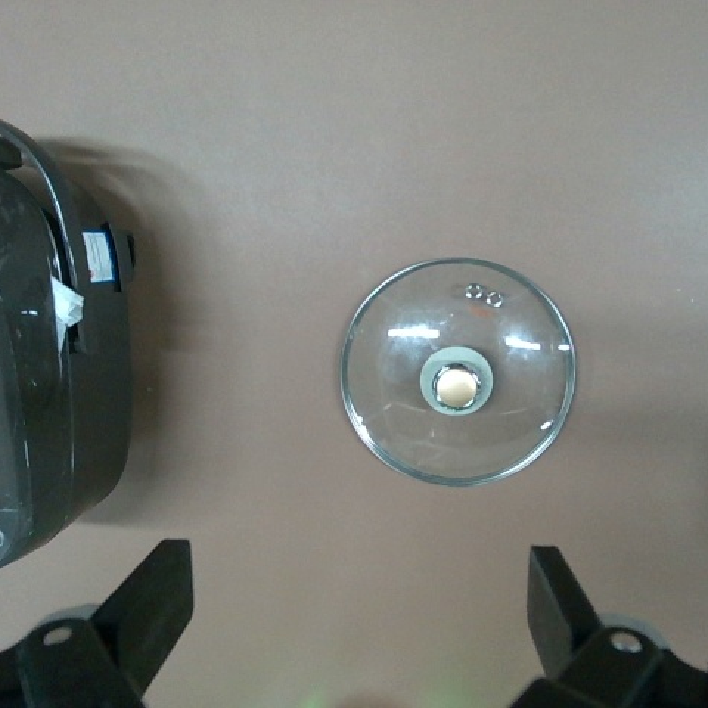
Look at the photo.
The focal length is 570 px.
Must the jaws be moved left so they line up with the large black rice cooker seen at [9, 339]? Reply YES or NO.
YES
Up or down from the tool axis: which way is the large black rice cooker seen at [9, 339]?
up
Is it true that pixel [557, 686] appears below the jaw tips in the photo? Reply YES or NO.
YES
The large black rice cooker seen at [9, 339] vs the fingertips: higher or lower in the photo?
higher
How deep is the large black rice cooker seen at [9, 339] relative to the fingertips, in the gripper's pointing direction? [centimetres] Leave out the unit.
27.5
